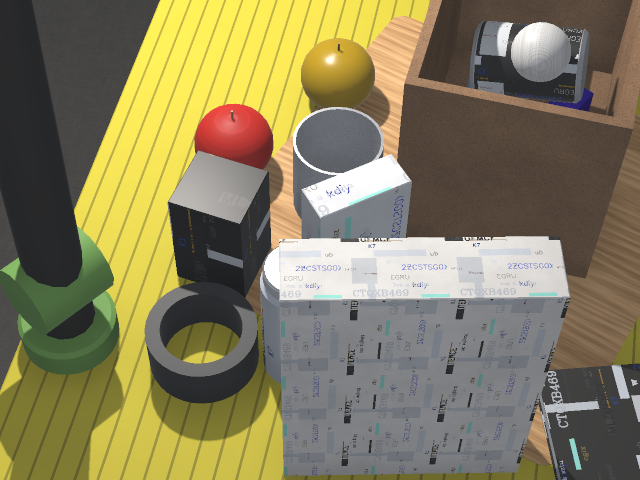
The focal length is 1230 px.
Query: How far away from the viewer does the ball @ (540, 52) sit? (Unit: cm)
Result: 115.1 cm
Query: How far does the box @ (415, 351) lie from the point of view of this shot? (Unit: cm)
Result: 93.0 cm
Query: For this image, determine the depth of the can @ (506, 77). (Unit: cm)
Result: 122.2 cm
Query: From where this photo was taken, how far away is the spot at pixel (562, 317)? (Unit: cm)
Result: 89.7 cm
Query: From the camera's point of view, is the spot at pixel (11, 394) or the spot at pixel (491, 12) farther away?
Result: The spot at pixel (491, 12)
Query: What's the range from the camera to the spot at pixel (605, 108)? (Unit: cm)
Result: 136.2 cm
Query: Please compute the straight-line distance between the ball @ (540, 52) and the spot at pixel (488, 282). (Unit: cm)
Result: 34.8 cm
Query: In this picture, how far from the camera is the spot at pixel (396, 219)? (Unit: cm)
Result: 108.3 cm
